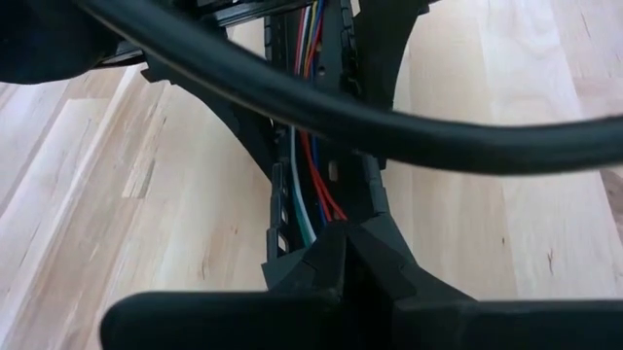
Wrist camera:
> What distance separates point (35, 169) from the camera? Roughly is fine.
Depth: 20cm.
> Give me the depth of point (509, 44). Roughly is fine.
Depth: 17cm.
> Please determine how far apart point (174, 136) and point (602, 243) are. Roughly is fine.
Somewhere around 22cm.
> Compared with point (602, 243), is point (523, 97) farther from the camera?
Yes.
